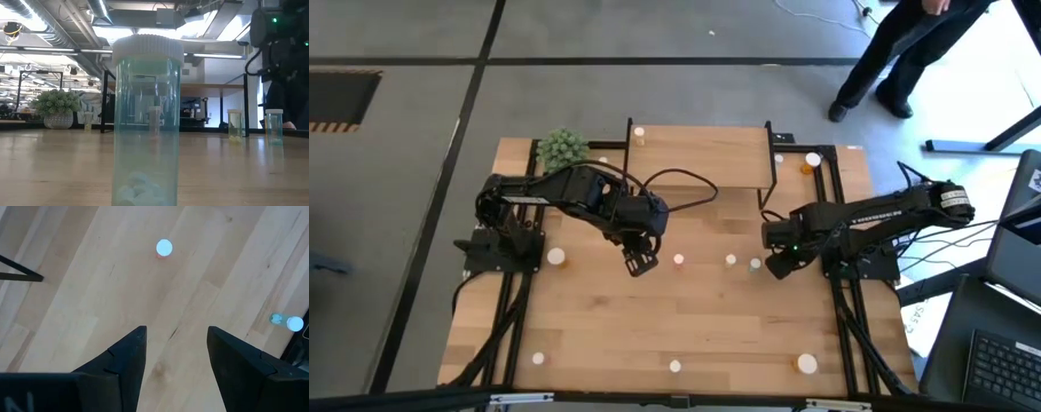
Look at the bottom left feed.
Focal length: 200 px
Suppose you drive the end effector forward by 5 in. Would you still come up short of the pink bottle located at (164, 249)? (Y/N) Y
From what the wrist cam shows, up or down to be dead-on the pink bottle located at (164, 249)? up
